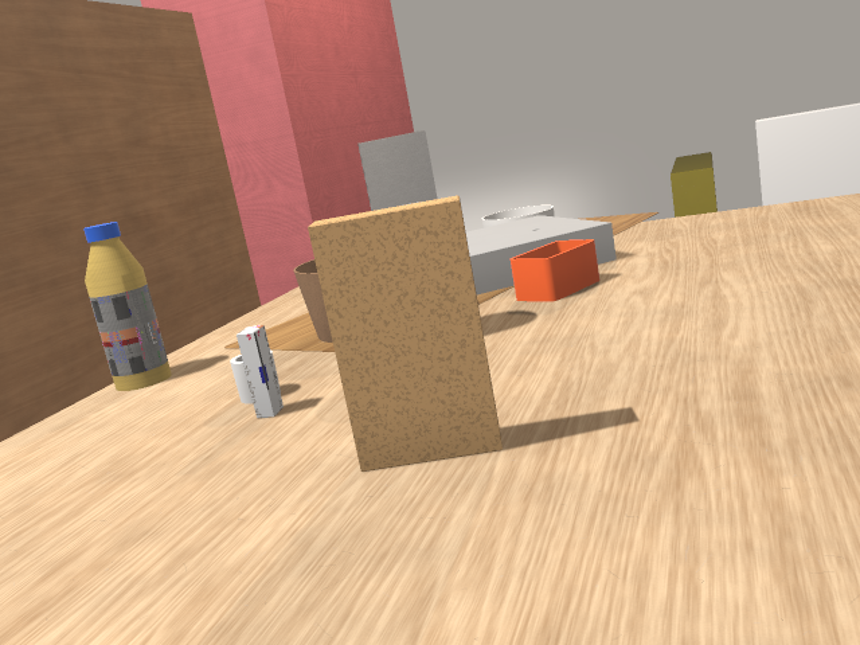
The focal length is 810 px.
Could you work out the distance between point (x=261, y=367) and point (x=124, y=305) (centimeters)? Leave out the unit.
22

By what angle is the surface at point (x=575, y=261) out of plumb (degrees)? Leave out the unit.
0

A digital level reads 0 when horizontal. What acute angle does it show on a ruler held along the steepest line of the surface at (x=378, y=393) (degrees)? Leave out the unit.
90

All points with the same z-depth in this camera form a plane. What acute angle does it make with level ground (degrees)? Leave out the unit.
77

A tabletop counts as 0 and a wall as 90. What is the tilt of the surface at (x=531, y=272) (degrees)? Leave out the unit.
90

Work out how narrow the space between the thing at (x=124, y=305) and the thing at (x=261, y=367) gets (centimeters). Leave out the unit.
19

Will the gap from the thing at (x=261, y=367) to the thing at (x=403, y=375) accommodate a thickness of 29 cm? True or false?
False.

